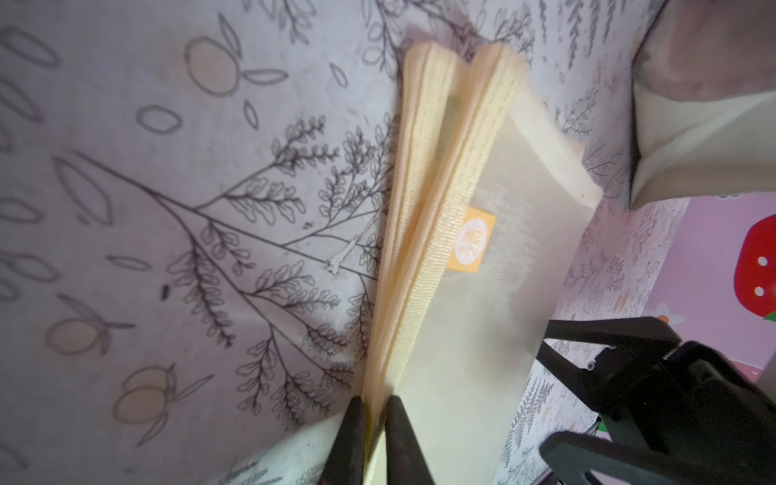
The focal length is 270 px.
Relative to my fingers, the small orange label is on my right.
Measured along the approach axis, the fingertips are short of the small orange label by 3.6 centimetres.
